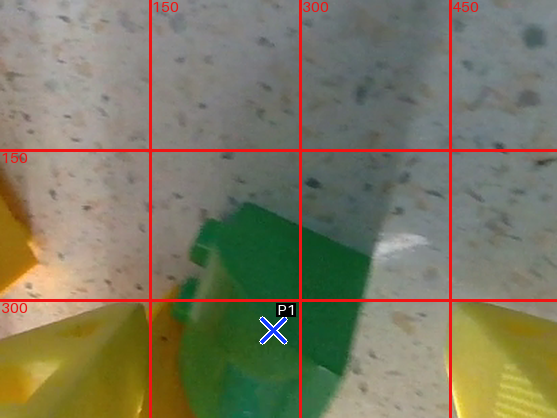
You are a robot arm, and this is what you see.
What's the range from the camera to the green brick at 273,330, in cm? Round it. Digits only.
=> 8
